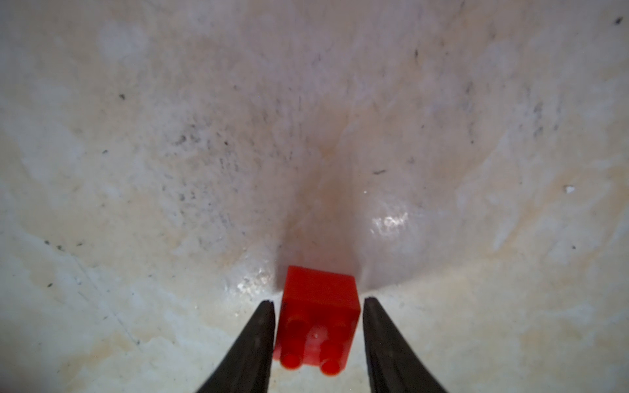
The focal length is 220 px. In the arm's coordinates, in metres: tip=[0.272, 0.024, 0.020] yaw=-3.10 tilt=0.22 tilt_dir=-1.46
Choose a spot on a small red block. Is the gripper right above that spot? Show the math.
Small red block: at (320, 292)
Where the gripper would land: (317, 319)
Offset right in the image ≈ 0.002 m
Offset up in the image ≈ 0.014 m
Image right, in the arm's axes = (cos(yaw), sin(yaw)) = (cos(-3.10), sin(-3.10)) = (-0.999, -0.042)
Image up, in the arm's axes = (-sin(yaw), cos(yaw)) = (0.042, -0.999)
Move = offset right × image right + offset up × image up = 0.002 × (-0.999, -0.042) + 0.014 × (0.042, -0.999) = (-0.001, -0.014) m
Goal = tip + move = (0.272, 0.024) + (-0.001, -0.014) = (0.271, 0.010) m
Length of the move = √((-0.001)² + (-0.014)²) = 0.014 m
Lined up (within 0.02 m)? 0.014 < 0.02, so yes
